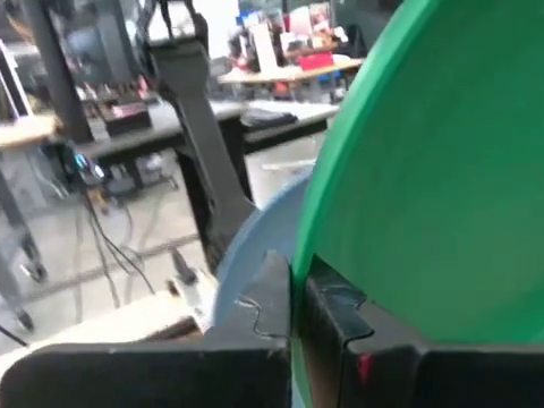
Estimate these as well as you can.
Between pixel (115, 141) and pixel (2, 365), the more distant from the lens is pixel (115, 141).
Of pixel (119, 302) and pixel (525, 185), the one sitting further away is pixel (119, 302).
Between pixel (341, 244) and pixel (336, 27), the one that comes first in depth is pixel (341, 244).
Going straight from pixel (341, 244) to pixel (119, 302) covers 213.8 cm.
